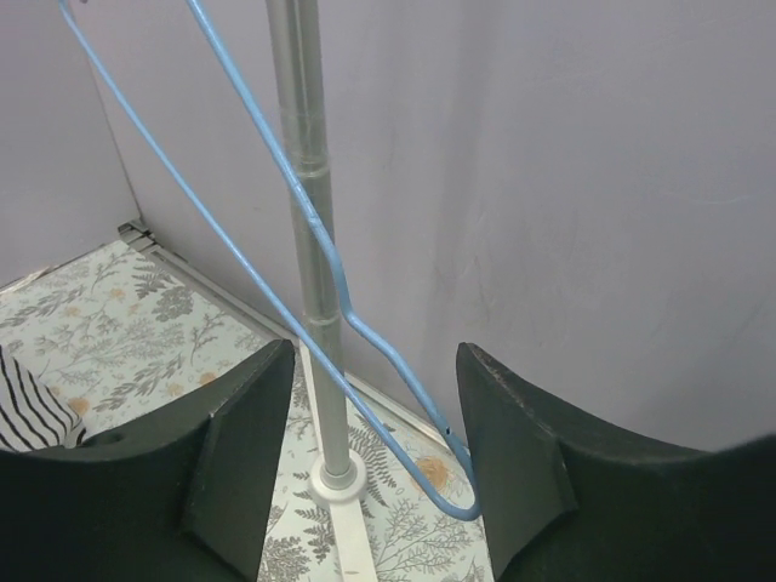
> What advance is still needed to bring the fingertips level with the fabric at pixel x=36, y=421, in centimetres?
The fabric at pixel x=36, y=421 is 9.4 cm ahead.
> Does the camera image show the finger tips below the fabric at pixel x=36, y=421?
No.
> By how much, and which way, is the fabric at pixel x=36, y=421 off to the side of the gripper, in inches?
From here, 11.7 in to the left.
